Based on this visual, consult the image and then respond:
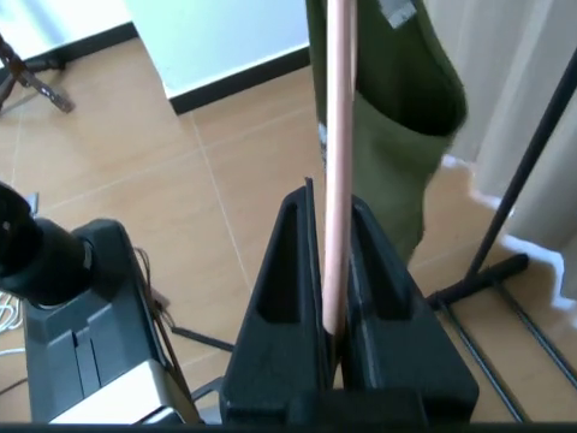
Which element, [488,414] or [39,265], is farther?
[488,414]

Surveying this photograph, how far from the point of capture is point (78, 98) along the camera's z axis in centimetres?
215.0

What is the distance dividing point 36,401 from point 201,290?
35.32 inches

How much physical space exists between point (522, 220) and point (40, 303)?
1.155 m

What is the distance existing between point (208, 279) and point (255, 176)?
45.5cm

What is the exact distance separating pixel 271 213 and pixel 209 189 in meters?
0.304

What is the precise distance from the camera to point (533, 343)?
1.008 m

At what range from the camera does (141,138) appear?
6.009 ft

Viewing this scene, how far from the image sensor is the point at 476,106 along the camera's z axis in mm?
1048

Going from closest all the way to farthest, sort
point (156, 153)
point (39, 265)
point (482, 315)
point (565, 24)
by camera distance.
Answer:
point (39, 265) → point (565, 24) → point (482, 315) → point (156, 153)

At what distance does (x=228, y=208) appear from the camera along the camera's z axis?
147.9 cm

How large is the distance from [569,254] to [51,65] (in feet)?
8.790

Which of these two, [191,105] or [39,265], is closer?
[39,265]

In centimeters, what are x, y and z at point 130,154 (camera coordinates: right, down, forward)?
(-72.0, -28.2, 178.8)

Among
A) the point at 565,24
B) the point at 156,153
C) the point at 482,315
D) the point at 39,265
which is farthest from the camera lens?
the point at 156,153

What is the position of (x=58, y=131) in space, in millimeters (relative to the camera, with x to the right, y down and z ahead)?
(-1188, -438, 2021)

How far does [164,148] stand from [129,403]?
151.5cm

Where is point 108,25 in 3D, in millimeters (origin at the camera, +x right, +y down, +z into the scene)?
(-1059, -1125, 2303)

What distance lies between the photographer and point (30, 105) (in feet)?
7.305

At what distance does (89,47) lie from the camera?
2.363 metres

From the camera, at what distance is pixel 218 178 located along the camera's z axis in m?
1.578

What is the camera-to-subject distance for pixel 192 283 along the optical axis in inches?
52.33

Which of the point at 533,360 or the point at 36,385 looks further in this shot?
the point at 533,360
